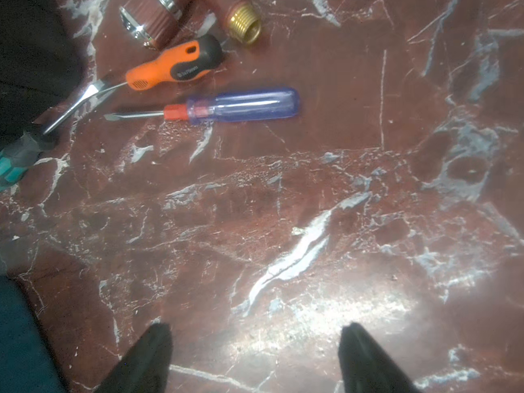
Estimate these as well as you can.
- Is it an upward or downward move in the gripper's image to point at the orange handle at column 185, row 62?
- I'd say up.
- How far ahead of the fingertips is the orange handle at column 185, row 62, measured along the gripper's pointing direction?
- Looks like 0.149 m.
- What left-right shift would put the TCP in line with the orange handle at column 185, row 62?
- 0.051 m left or so.
